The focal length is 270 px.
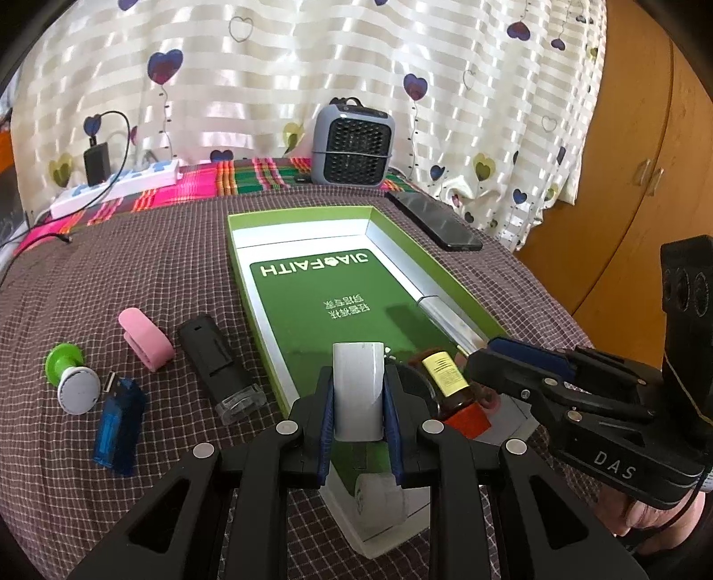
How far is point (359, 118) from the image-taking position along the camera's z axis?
1.028ft

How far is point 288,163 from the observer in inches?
18.17

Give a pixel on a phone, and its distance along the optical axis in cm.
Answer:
(434, 220), 35.6 cm

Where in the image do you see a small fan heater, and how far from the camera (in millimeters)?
(351,145), 339 millimeters

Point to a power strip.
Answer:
(116, 185)

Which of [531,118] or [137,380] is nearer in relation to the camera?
[137,380]

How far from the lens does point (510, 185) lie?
683 millimetres

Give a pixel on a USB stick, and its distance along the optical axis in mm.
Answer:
[219,362], 130 mm

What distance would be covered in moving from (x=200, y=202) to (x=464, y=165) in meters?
0.632

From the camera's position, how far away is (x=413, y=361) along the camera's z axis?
0.479 feet

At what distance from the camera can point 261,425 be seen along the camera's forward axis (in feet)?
0.428

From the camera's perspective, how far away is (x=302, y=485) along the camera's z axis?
0.064 meters

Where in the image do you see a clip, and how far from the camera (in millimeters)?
[145, 338], 125 millimeters

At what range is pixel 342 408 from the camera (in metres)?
0.100

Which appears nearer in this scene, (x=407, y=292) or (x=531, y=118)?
(x=407, y=292)

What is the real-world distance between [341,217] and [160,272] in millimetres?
180

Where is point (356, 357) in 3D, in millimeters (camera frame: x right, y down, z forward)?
(0, 21, 105)

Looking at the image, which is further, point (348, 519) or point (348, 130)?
point (348, 130)

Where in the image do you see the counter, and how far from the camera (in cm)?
(133, 267), 19.1 cm

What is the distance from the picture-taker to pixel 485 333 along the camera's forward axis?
181 millimetres

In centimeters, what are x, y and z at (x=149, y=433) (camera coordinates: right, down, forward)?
(-11.3, 7.2, 10.6)

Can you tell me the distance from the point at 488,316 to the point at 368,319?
0.087m

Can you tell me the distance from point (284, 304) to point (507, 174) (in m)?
0.702
